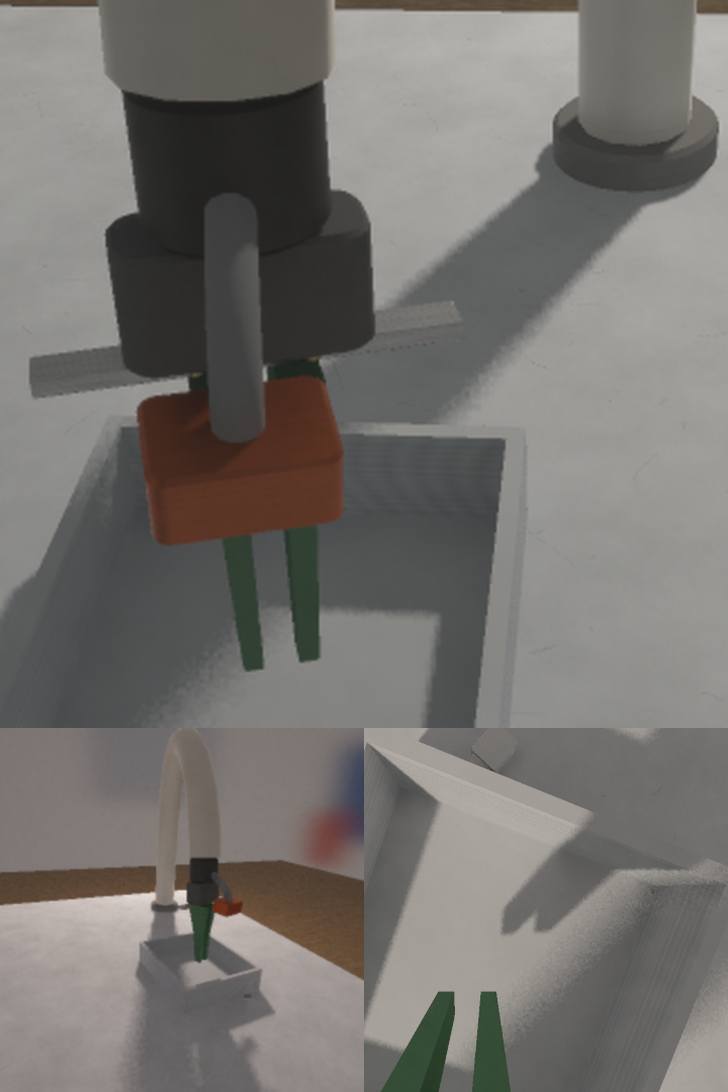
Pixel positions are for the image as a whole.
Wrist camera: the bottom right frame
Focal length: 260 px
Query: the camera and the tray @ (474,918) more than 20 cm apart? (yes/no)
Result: no
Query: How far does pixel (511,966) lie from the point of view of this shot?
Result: roughly 14.8 cm
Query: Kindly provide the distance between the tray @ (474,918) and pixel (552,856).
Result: roughly 5.5 cm
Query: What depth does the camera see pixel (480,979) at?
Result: roughly 14.3 cm
